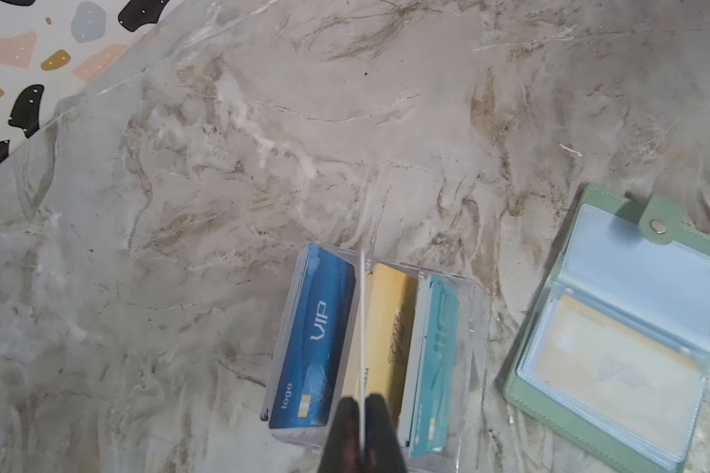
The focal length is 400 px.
Prompt: How far off is the mint-green card holder at (611, 365) from whoever took this picture? Use m. Digits only.
Response: 0.249

Prompt: How long is the mint-green card holder at (611, 365) from one end to the other? Use m. Digits only.
Response: 0.160

